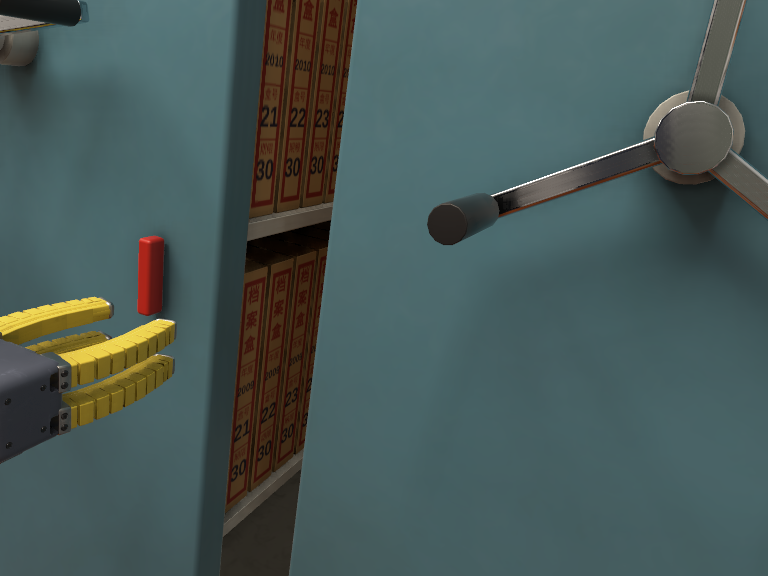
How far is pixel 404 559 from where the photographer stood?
62.4cm

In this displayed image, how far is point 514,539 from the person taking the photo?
571 millimetres

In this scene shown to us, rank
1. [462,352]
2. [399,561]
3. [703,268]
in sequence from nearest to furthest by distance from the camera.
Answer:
[703,268], [462,352], [399,561]

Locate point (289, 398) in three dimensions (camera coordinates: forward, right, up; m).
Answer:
(0.886, -0.128, -0.149)

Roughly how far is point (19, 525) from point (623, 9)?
3.018ft

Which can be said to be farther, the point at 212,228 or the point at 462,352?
the point at 212,228

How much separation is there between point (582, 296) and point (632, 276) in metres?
0.039

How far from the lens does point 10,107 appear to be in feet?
2.331

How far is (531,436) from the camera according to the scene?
544mm

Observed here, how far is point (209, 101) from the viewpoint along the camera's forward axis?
1.982 ft

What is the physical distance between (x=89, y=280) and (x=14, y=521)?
1.282 feet

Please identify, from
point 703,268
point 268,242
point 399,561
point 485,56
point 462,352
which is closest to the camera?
point 703,268

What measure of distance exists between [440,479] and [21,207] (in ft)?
1.797

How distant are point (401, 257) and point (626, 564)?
31.1 cm

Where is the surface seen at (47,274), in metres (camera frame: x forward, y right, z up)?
(0.743, -0.381, 0.015)

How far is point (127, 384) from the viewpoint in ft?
1.532

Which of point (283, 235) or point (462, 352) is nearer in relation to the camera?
point (462, 352)

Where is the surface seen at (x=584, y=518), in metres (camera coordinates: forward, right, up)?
(0.541, 0.165, -0.190)

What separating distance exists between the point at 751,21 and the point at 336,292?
0.371 meters

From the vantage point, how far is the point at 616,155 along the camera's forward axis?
0.420 meters

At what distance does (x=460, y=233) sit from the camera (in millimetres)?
394

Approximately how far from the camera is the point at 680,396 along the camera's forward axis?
48.9 cm

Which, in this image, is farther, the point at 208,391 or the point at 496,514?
the point at 208,391
